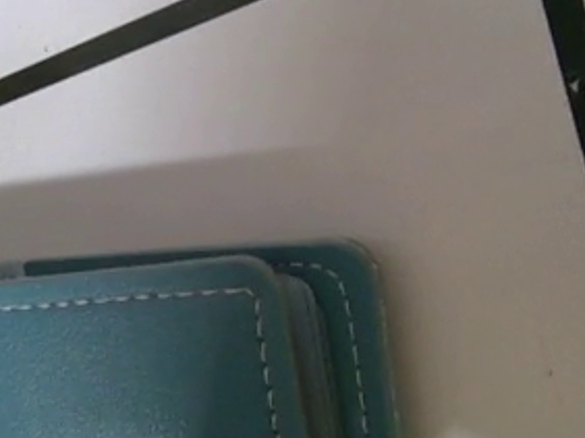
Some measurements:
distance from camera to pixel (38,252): 12.6 cm
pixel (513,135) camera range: 9.6 cm
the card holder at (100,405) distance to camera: 9.9 cm
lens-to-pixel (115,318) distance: 9.5 cm
